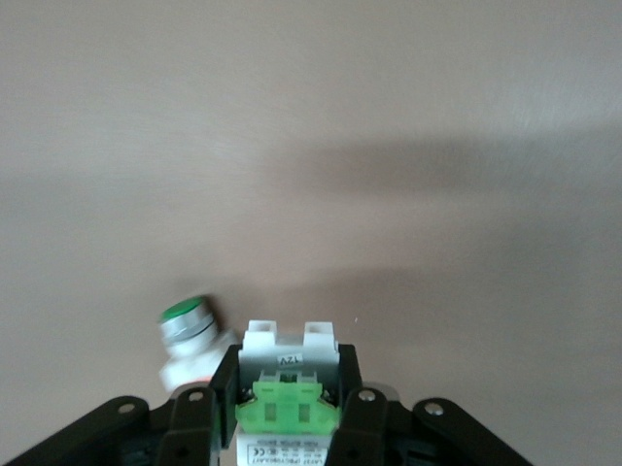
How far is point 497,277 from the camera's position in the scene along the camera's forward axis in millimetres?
231

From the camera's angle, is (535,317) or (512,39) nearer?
(512,39)

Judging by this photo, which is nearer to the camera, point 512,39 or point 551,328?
point 512,39

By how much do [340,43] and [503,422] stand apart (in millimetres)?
263

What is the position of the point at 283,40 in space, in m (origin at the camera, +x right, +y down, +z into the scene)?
(-0.017, -0.108, 0.206)

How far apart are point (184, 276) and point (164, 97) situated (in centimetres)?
10.7

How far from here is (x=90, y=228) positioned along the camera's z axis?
9.12 inches

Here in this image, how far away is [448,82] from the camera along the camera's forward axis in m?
0.208

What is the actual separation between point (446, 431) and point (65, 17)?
266 mm

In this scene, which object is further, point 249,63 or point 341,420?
point 249,63

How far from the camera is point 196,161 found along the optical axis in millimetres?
221

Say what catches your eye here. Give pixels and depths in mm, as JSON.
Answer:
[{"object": "green-capped button", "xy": [187, 325], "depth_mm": 219}, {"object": "red button", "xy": [196, 376], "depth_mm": 220}]

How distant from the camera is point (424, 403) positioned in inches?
4.40

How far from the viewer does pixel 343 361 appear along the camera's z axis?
0.472ft

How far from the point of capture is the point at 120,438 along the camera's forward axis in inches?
3.98

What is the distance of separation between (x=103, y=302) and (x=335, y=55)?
208mm

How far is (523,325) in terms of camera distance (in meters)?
0.237

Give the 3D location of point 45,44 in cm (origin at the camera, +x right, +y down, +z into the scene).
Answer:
(-15.1, -10.8, 21.0)
